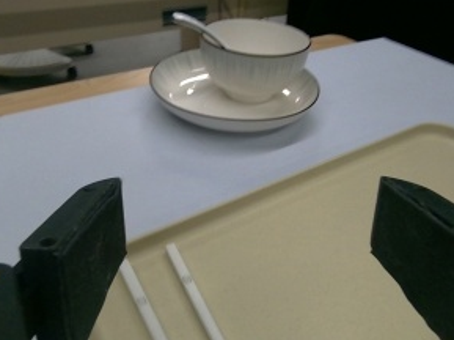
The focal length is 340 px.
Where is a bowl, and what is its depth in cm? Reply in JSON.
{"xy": [252, 66], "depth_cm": 31.1}
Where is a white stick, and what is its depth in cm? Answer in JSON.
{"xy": [206, 318], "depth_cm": 18.5}
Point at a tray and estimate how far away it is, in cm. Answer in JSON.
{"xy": [310, 307], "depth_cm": 19.5}
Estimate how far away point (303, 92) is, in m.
0.360
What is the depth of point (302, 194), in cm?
26.7
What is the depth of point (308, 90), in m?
0.358
